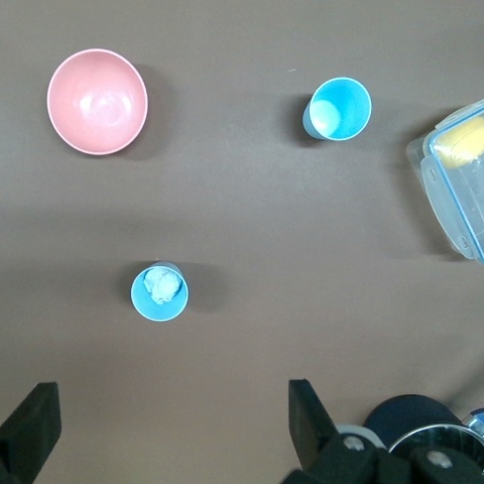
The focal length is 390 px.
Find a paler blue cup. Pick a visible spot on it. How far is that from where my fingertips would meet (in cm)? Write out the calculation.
Where the fingertips would meet: at (175, 385), depth ≈ 16.4 cm
Paler blue cup: at (338, 110), depth ≈ 54.6 cm
Forward = object depth - fingertip depth = 54.6 - 16.4 = 38.2 cm
Right of the fingertips ≈ 20.4 cm
Down from the fingertips ≈ -24.7 cm
Straight-line distance = √(forward² + right² + down²) = √(38.2² + 20.4² + (-24.7)²) = 49.9 cm
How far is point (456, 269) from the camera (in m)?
0.587
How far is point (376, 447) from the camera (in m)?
0.102
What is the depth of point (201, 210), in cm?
58.2
